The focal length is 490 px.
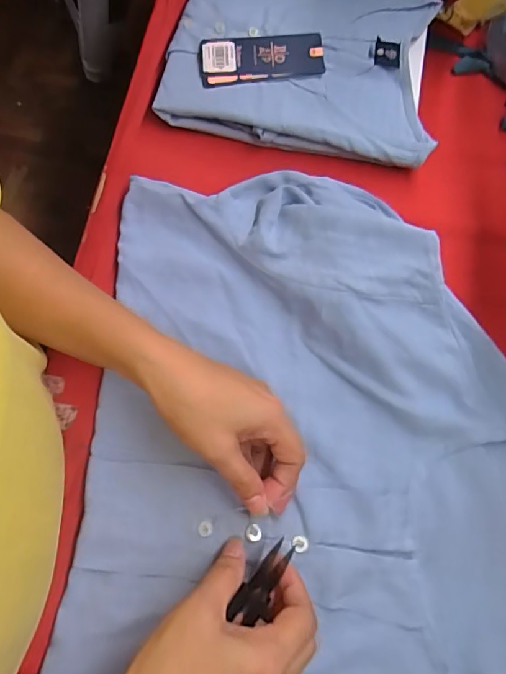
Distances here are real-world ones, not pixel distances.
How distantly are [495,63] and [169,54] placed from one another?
13.00 inches

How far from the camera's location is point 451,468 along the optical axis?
1.340 ft

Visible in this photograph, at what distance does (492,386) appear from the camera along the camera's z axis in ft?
1.39

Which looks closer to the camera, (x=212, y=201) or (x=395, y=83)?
(x=212, y=201)

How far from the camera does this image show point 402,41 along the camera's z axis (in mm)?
464

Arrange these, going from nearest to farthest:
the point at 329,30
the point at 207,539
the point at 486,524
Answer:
1. the point at 207,539
2. the point at 486,524
3. the point at 329,30

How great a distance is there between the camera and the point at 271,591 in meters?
0.36

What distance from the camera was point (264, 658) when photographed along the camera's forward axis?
0.30 metres

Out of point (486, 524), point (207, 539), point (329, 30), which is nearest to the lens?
point (207, 539)

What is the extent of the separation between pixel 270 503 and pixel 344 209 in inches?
8.97

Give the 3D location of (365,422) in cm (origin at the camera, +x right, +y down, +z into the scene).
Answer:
(8.1, 5.8, 41.0)

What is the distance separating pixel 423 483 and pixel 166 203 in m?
0.30

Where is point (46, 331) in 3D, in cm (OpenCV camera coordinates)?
(-14.6, -0.6, 32.7)

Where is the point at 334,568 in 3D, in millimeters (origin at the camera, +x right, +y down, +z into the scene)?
(49, 150, 380)

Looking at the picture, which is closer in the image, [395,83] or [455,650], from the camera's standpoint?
[455,650]

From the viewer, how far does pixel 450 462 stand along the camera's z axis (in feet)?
1.34

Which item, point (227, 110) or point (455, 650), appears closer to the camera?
point (455, 650)

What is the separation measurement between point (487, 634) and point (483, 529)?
62mm

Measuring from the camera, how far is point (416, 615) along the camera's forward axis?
1.275 ft

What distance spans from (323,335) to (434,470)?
12.3 centimetres

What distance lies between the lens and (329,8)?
45.9cm

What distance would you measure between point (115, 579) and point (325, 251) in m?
0.28

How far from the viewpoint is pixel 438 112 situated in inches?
19.74
